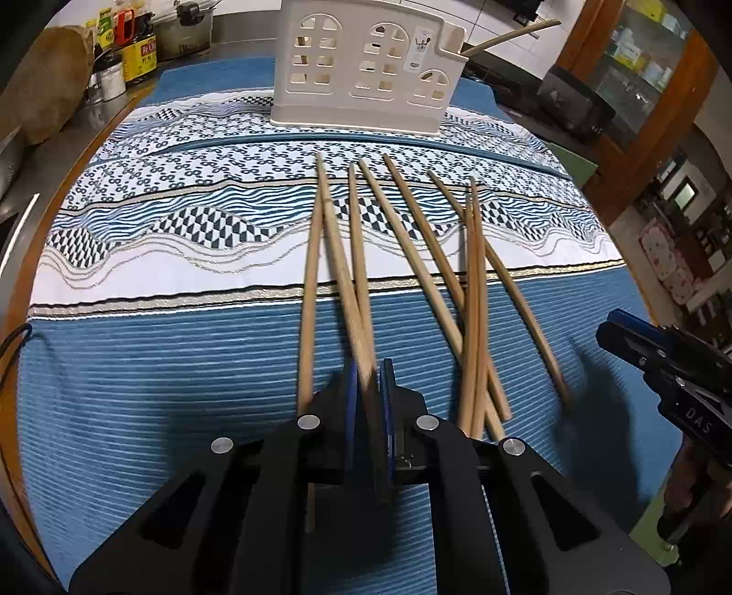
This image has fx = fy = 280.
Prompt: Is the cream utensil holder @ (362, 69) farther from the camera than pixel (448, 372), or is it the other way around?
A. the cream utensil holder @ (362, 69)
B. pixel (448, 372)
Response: A.

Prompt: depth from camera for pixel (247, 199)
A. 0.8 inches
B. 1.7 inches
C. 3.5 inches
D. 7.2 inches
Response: D.

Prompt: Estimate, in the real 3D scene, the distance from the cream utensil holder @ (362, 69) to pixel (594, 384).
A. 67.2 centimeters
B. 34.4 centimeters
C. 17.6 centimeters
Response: B.

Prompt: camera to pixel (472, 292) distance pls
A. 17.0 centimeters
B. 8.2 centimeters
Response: A.

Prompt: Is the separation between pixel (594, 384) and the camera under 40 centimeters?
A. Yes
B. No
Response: A.

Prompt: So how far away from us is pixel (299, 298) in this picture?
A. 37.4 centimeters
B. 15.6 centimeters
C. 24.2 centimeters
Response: B.

